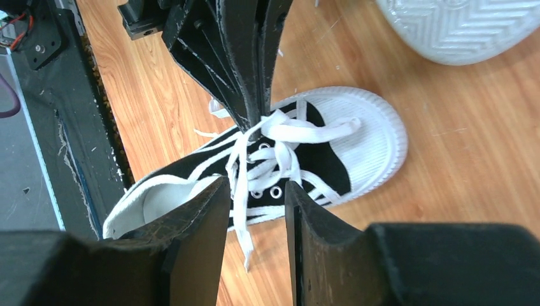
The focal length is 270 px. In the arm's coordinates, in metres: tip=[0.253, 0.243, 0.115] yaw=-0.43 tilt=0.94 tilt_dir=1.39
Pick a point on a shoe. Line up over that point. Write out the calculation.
Shoe: at (338, 159)
Going straight down, the gripper lands at: (280, 178)
Error right in the picture ≈ 0.039 m
Error up in the picture ≈ 0.013 m
Picture right, in the arm's axes = (cos(yaw), sin(yaw)) = (cos(-0.43), sin(-0.43)) = (0.909, -0.417)
Picture up, in the arm's axes = (-sin(yaw), cos(yaw)) = (0.417, 0.909)
Move = error right · picture right + error up · picture up = 0.039 · (0.909, -0.417) + 0.013 · (0.417, 0.909) = (0.041, -0.004) m
Target = tip + move = (0.253, 0.243) + (0.041, -0.004) = (0.294, 0.239) m
Distance to move = √(0.041² + (-0.004)²) = 0.041 m
Already lined up (within 0.02 m)? 0.041 ≥ 0.02, so no
